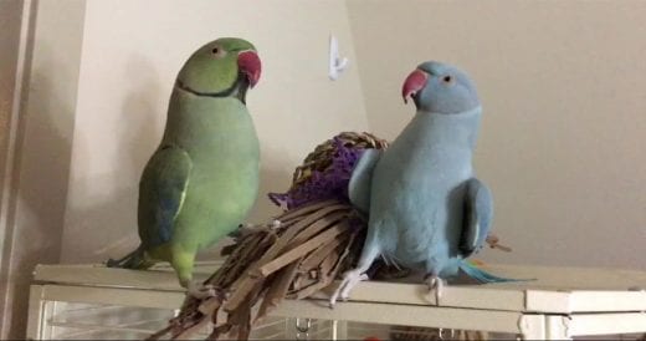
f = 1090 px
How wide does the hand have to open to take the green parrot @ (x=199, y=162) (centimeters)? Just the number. 7
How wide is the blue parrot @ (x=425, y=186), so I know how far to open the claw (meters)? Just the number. 0.10
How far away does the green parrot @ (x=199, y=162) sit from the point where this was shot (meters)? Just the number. 0.77
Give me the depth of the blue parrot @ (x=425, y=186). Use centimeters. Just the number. 75
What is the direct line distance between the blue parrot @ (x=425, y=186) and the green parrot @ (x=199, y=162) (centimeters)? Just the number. 16
